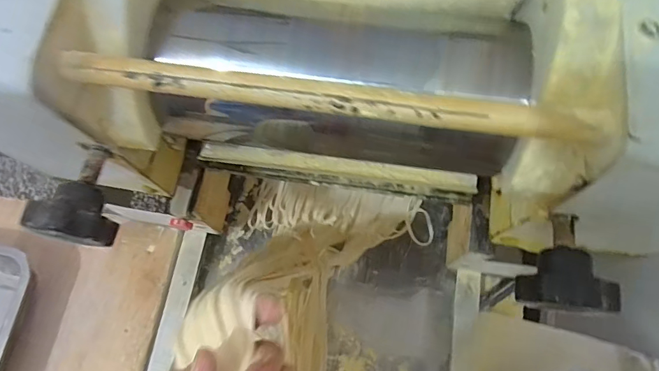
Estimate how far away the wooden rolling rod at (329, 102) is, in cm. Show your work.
Edges: (59, 64), (599, 130)
Physical size ~ 30.7 cm
Size in the image = sqrt((599 - 59)**2 + (130 - 64)**2) = 544 px
Focal length ~ 440 px
Depth = focal length * physical size / size in the image = 440 * 30.7 / 544 = 24.8 cm
